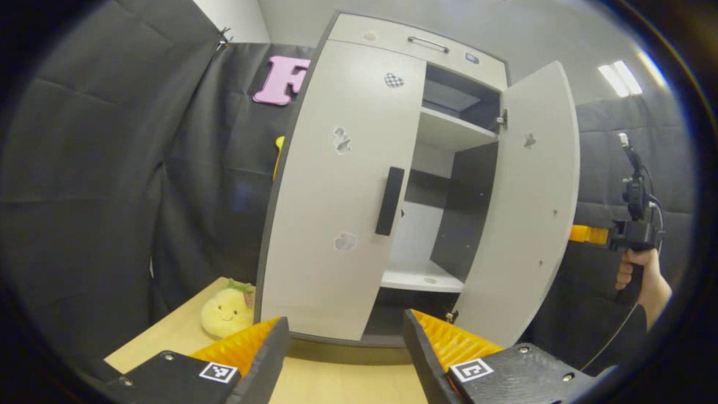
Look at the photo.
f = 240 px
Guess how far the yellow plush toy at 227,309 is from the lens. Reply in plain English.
Along the camera's viewing axis, the yellow plush toy at 227,309 is 53.1 centimeters out.
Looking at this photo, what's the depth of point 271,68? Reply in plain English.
The distance between the lens and point 271,68 is 95.1 centimeters.
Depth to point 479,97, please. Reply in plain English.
The depth of point 479,97 is 63.3 centimeters.
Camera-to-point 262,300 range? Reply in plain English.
From the lens, point 262,300 is about 50.0 centimeters away.
